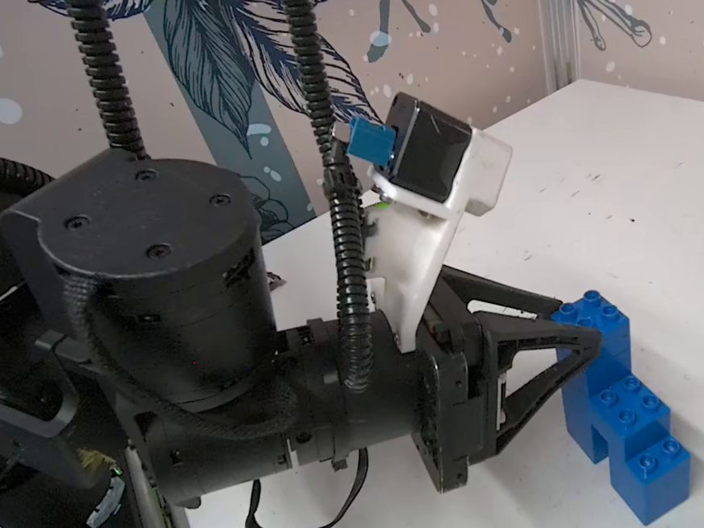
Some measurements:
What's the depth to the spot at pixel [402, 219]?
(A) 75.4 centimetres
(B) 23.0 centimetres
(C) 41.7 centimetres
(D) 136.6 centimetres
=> B
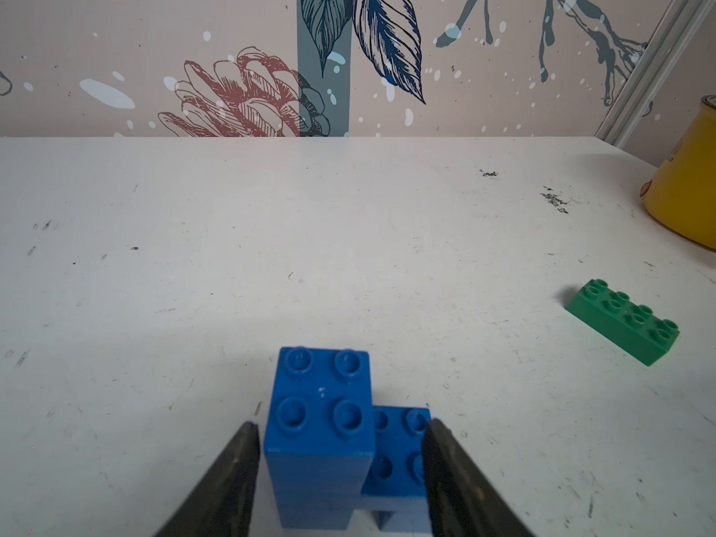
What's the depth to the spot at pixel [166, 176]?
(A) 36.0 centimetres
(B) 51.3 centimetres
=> A
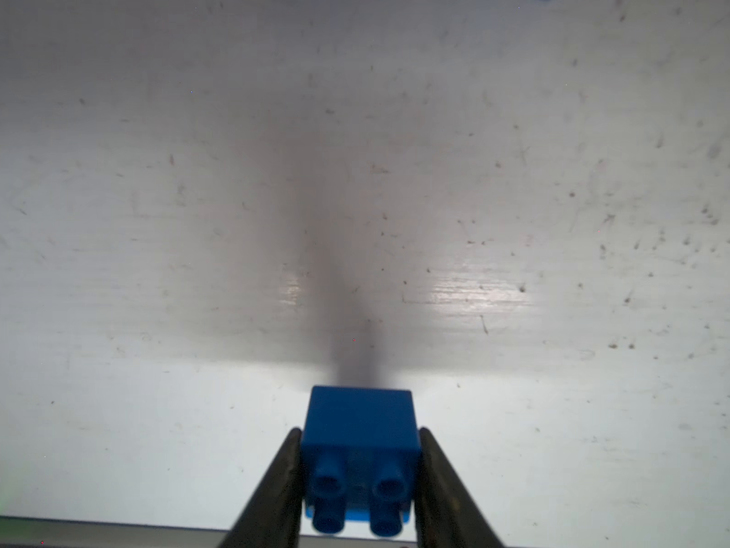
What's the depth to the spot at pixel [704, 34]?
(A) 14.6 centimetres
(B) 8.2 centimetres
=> B
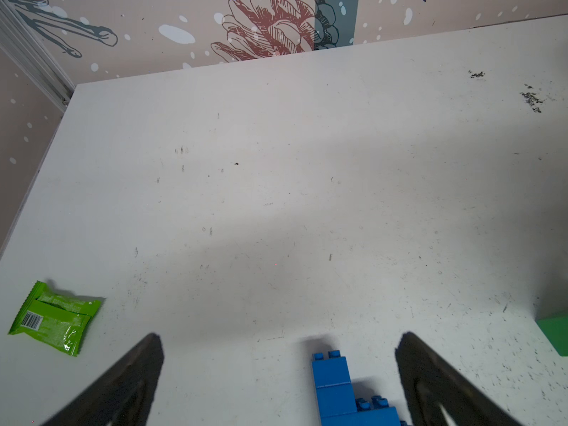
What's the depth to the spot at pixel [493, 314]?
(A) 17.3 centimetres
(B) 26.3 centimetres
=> B
